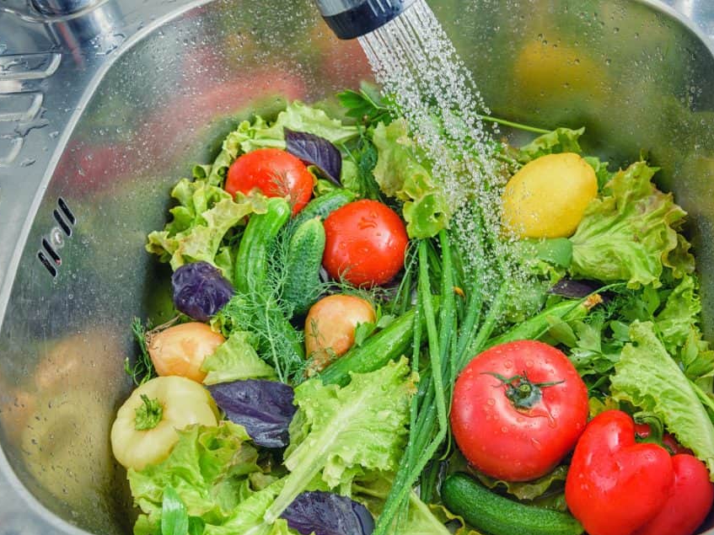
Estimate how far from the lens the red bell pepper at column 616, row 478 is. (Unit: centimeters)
69.9cm
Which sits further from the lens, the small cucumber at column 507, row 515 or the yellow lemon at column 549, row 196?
the yellow lemon
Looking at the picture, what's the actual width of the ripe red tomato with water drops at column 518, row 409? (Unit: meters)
0.091m
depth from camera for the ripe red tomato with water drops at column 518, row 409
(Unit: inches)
29.3in
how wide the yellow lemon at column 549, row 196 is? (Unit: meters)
0.068m
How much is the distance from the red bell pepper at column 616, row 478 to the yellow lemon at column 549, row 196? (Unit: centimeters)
27.8cm
